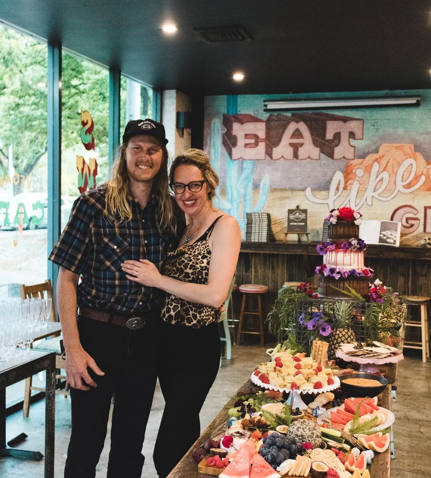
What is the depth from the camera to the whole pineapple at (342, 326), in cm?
301.4
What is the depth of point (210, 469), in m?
1.61
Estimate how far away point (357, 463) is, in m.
1.61
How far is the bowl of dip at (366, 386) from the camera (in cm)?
230.3
